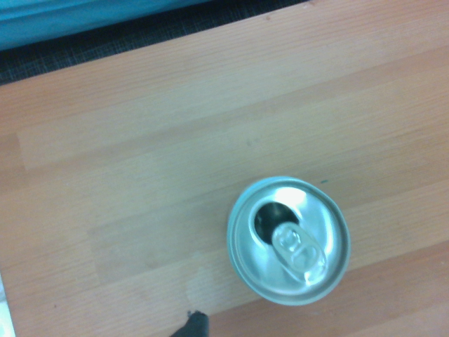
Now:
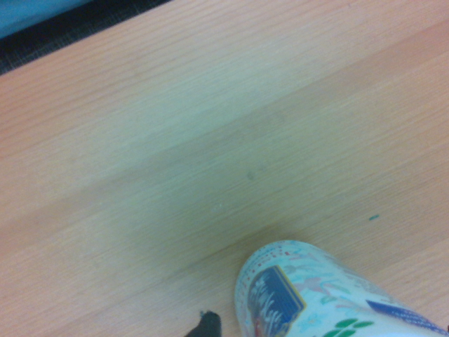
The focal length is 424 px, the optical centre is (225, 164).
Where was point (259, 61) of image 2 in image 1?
[264, 72]
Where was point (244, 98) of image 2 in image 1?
[252, 94]
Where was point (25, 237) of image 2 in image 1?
[102, 160]
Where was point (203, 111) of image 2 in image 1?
[225, 98]
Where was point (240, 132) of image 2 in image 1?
[246, 115]
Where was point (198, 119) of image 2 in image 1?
[220, 103]
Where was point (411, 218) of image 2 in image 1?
[348, 185]
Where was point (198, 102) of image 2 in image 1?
[222, 92]
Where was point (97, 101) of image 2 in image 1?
[159, 83]
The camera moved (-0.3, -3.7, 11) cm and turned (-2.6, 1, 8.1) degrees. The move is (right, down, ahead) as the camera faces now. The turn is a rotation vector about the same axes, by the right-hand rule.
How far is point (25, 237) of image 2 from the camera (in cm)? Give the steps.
In image 1: (102, 160)
Lens distortion: small
Without the rotation = (102, 160) rotated by (2.6, -1, -8.1) degrees = (93, 159)
Shift in y = 159 - 237 = -78 px
Pixels from centre = 159 - 164 = -5 px
Depth = (focal length * move down - pixels from centre * move ahead) / shift = (424 * (-3.7) - (-5) * 11) / (-78) = (-1568.8 - (-55)) / (-78) = -1513.8 / (-78) = 19.4 cm
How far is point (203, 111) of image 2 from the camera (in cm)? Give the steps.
In image 1: (225, 98)
Lens distortion: small
Without the rotation = (225, 98) rotated by (2.6, -1, -8.1) degrees = (207, 79)
Shift in y = 79 - 111 = -32 px
Pixels from centre = 79 - 164 = -85 px
Depth = (focal length * move down - pixels from centre * move ahead) / shift = (424 * (-3.7) - (-85) * 11) / (-32) = (-1568.8 - (-935)) / (-32) = -633.8 / (-32) = 19.8 cm
